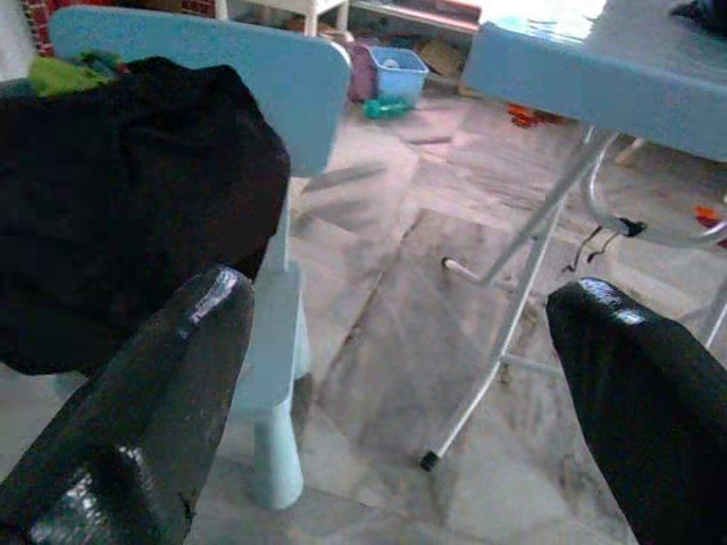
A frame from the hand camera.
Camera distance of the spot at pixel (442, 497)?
83.4 cm

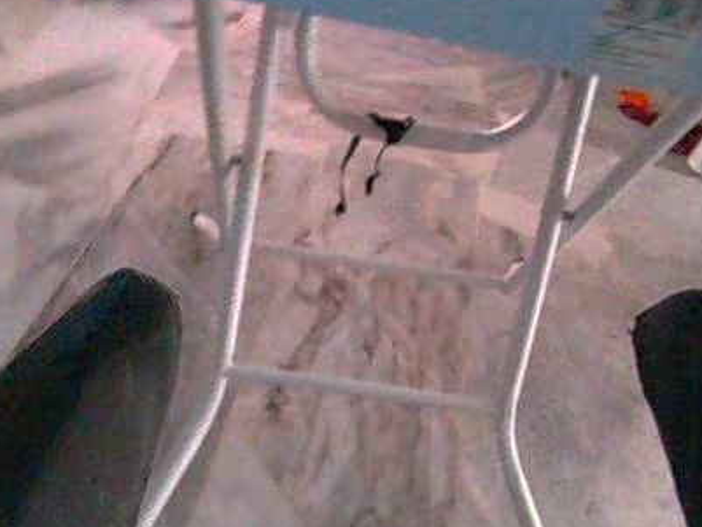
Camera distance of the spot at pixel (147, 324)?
8.5 cm

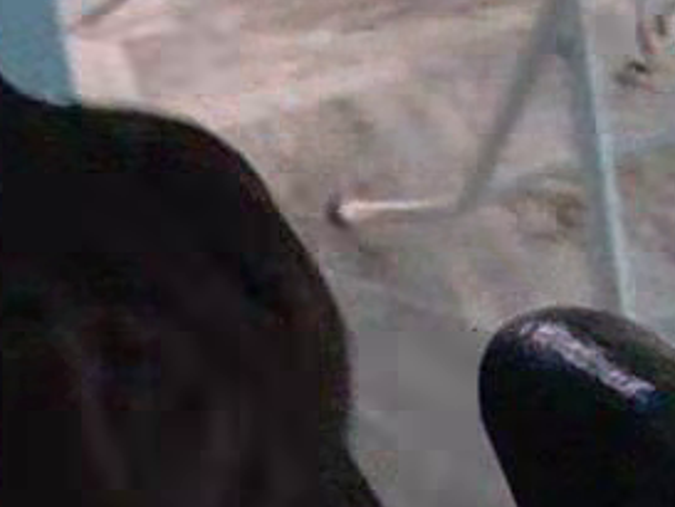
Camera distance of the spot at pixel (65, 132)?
30.9 cm

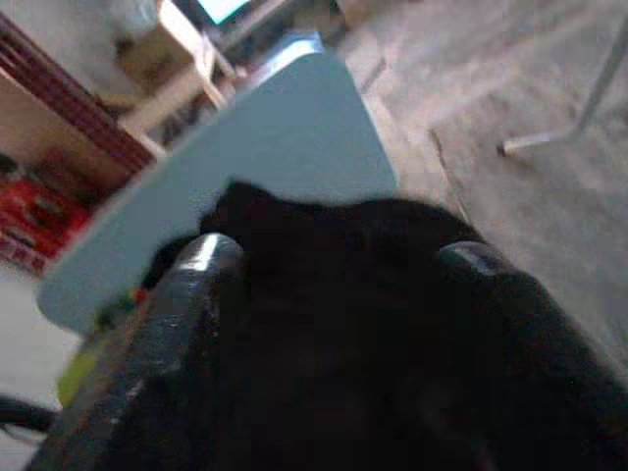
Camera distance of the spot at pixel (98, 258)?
37.2 cm

